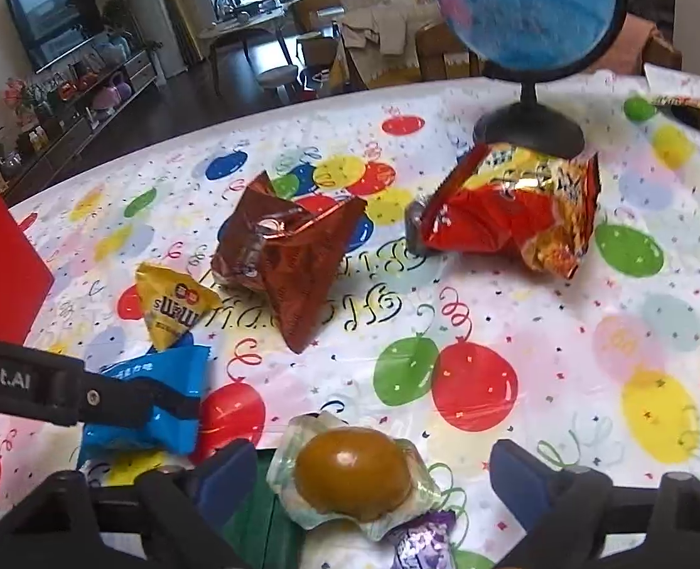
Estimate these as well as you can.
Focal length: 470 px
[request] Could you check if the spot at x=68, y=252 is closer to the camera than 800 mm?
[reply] yes
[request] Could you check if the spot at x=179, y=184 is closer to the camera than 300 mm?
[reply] no
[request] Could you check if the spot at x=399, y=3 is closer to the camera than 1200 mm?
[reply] no
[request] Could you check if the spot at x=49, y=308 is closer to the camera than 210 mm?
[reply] no
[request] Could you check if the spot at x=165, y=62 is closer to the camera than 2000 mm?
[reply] no
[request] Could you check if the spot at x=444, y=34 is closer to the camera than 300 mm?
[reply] no
